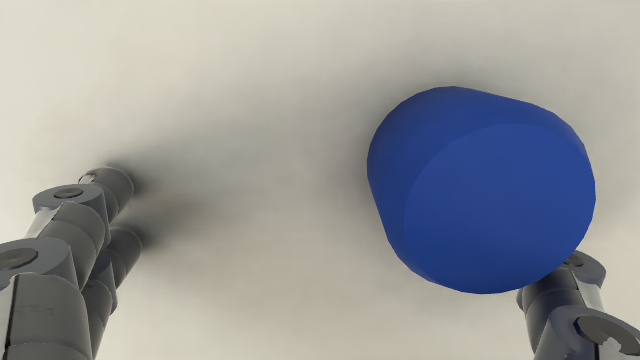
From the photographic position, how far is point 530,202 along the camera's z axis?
0.265 ft

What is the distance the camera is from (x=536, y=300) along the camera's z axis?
0.298 ft

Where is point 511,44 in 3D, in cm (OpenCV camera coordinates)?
(5.9, -4.2, 10.8)

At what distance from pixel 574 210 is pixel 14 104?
16.7cm

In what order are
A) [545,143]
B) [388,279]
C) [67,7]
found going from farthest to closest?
[388,279] > [67,7] > [545,143]

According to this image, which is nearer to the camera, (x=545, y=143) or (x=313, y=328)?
(x=545, y=143)

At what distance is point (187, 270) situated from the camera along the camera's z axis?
0.138m

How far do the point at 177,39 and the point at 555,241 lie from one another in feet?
0.391

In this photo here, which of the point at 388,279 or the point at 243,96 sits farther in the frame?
the point at 388,279

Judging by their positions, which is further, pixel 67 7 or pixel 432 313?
pixel 432 313

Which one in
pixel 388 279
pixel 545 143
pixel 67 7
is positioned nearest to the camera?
pixel 545 143

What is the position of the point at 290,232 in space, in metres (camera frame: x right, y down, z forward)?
(-0.011, 0.020, 0.132)

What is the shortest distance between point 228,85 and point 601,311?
0.119 metres

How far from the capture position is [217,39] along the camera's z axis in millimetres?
109

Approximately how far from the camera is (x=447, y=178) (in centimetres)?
7.9

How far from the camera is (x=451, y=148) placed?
77 mm

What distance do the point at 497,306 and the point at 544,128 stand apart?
9.4 centimetres

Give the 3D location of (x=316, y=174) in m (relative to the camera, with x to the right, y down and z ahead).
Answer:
(-0.001, -0.002, 0.124)

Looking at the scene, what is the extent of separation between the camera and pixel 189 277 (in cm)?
13.9

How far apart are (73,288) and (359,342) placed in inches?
4.53

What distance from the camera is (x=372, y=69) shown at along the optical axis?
0.365ft

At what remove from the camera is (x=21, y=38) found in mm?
109

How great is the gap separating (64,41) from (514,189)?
0.444 ft
